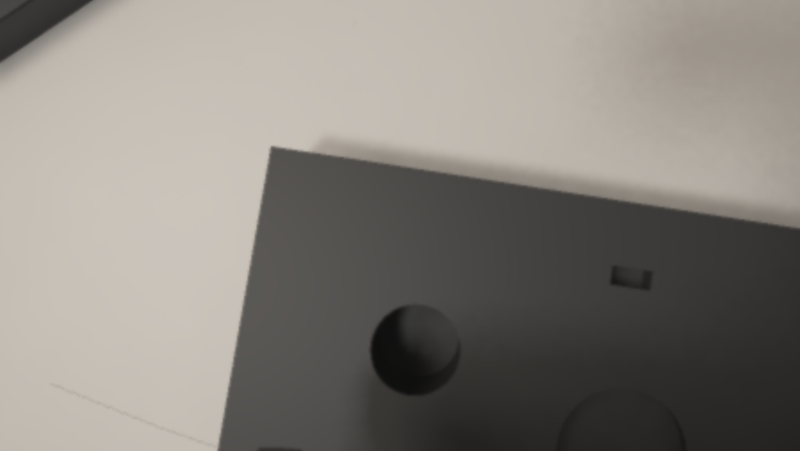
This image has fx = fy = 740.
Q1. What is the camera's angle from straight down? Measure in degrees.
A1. 4°

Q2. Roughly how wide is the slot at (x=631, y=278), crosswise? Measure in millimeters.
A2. 5 millimetres

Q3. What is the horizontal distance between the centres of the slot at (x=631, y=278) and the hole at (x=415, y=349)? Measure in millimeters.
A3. 63 millimetres

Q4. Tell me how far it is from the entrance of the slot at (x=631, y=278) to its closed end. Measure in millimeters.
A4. 10 millimetres

